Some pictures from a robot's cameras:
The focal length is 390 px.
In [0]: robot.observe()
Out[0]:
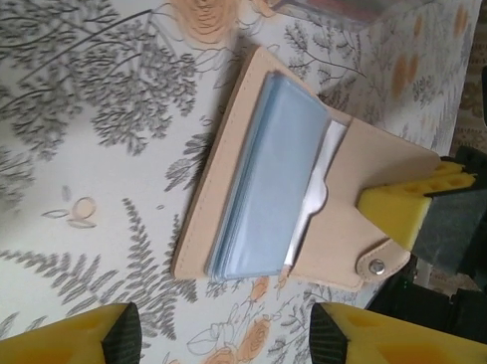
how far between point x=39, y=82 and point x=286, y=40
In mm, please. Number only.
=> 128
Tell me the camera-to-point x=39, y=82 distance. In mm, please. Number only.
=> 101
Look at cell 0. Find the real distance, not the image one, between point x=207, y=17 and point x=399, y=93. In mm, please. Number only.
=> 271
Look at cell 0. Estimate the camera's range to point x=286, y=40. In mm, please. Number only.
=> 193
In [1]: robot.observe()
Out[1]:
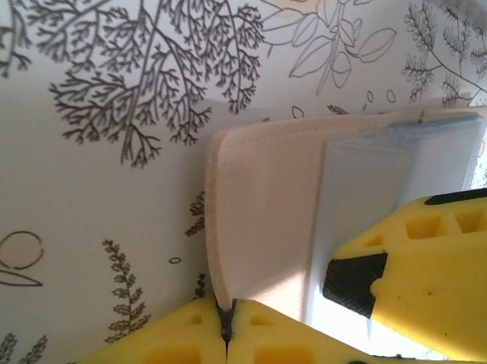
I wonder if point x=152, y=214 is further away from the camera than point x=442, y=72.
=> No.
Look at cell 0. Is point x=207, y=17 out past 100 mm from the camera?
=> Yes.
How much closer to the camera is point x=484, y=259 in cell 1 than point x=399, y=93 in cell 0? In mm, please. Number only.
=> 265
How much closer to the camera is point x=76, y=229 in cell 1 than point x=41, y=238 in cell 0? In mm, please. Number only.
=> 41
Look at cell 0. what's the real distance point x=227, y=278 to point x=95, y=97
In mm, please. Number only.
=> 105
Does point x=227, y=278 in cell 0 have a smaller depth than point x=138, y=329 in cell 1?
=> No.
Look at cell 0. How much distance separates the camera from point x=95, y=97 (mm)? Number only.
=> 115
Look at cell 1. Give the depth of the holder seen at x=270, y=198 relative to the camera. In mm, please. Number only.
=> 101
